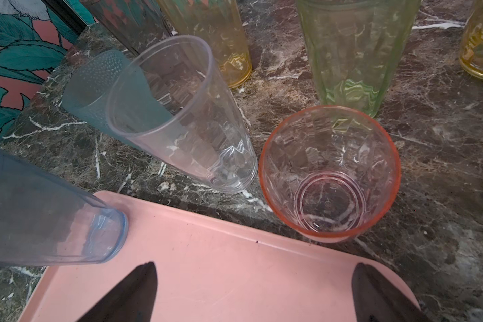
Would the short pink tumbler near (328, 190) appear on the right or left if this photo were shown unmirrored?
right
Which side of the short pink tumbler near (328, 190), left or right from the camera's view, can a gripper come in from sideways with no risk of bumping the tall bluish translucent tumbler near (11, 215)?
right
